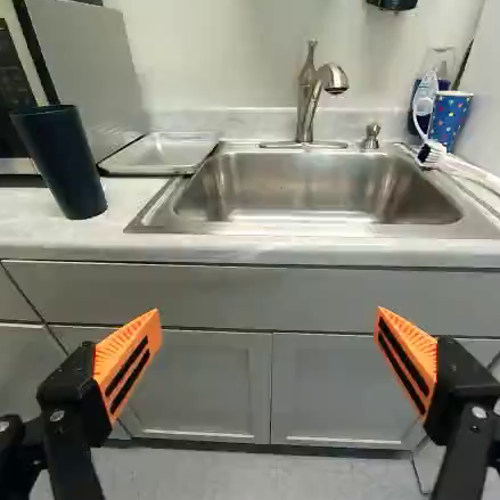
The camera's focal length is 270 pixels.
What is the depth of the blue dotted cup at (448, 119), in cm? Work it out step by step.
Physical size ≈ 8.5 cm
Endpoints: (432, 114), (464, 124)
Size in pixels = √((464 - 432)² + (124 - 114)²) = 34 px
Depth = focal length × physical size / size in pixels = 270 × 8.5 / 34 = 67.5 cm
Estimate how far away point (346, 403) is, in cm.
66.1
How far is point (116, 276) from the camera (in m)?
0.446
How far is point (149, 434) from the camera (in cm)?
83.5
